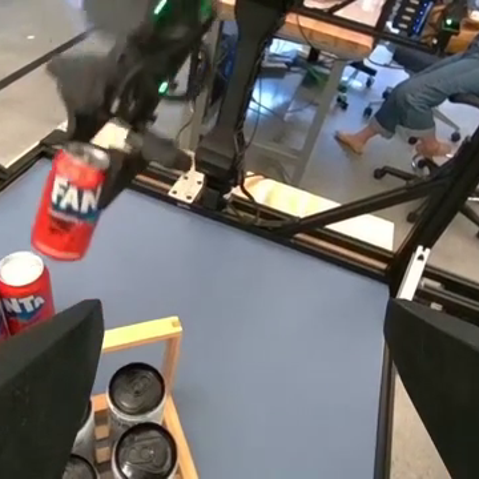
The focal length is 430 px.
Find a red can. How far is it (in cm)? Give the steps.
Position in the image: (21, 280)
Opposite edges: (0, 298), (49, 282)
Size in the image = √((49 - 0)² + (298 - 282)²) = 52 px
Physical size ≈ 6.0 cm
Distance from the camera = focal length × physical size / size in the image = 430 × 6.0 / 52 = 49.6 cm
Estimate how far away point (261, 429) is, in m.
0.56
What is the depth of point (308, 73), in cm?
338.4
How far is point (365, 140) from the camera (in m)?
2.93
